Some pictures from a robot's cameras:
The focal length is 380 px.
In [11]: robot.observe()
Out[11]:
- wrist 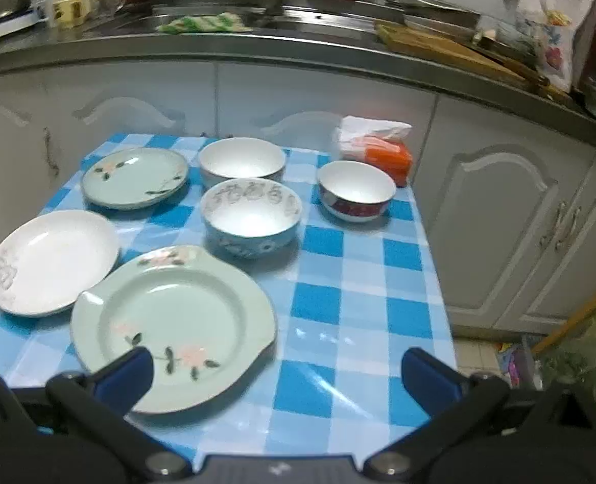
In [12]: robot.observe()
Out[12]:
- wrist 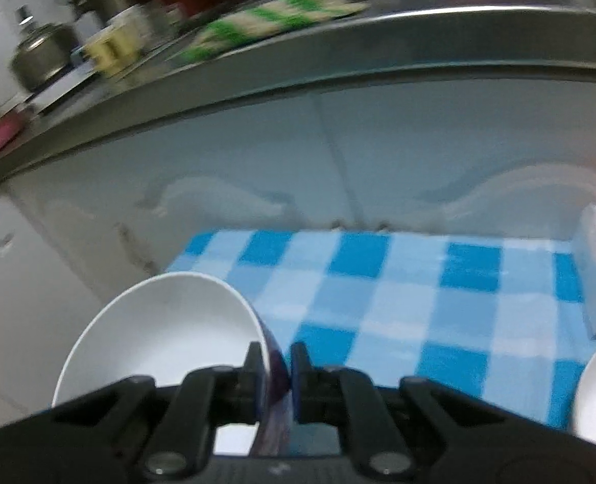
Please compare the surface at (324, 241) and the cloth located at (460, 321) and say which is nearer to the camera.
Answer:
The cloth located at (460, 321)
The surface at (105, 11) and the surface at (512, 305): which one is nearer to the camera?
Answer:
The surface at (512, 305)
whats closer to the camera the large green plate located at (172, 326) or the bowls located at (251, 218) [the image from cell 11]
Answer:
The large green plate
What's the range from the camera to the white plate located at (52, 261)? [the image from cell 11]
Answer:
413 mm
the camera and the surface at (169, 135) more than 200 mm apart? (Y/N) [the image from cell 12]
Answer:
Y
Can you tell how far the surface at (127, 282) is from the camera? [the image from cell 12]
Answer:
807 mm
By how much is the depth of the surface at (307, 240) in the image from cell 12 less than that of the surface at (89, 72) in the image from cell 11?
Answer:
220 mm
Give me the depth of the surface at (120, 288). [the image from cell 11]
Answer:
372 mm
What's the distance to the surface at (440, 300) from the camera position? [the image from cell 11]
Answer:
452 mm
